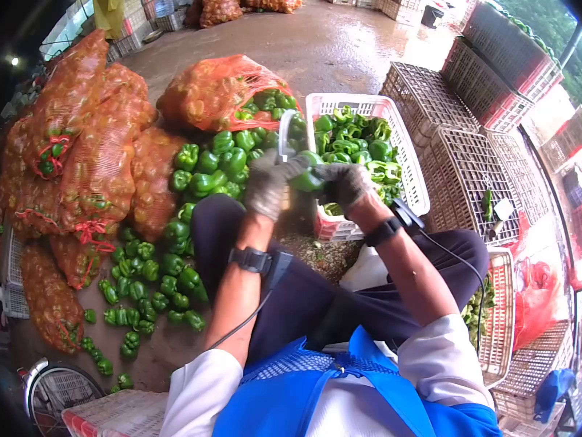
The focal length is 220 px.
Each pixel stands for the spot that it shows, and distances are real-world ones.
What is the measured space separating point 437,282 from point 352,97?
0.738 meters

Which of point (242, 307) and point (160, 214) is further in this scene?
point (160, 214)

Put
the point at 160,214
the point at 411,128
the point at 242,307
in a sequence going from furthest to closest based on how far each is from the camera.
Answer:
1. the point at 411,128
2. the point at 160,214
3. the point at 242,307

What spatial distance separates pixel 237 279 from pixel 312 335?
0.165 m

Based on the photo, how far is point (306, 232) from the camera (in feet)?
2.864

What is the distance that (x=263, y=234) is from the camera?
1.123 ft

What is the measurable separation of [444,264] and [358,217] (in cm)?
18.6

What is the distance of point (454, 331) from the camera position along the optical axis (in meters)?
0.220

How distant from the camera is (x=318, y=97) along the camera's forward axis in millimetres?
741

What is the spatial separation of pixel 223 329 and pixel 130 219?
736 mm

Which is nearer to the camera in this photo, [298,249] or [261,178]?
[261,178]

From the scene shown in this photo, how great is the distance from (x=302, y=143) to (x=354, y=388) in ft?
2.784

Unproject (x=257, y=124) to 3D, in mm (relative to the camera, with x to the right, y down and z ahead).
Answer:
(-131, -361, 799)

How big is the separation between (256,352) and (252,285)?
0.498ft

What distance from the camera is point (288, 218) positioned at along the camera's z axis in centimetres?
86.6

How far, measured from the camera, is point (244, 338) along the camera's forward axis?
13.11 inches

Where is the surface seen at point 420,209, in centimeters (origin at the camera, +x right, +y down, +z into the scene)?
(40.5, -3.2, 62.0)

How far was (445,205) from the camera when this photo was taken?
733 mm

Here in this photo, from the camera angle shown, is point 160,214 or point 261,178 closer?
point 261,178

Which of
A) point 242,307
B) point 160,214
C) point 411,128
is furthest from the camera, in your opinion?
point 411,128

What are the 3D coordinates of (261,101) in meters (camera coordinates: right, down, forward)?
(-0.132, -0.499, 0.859)

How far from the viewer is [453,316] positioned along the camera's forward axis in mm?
245

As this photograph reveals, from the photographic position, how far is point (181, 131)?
0.900 m
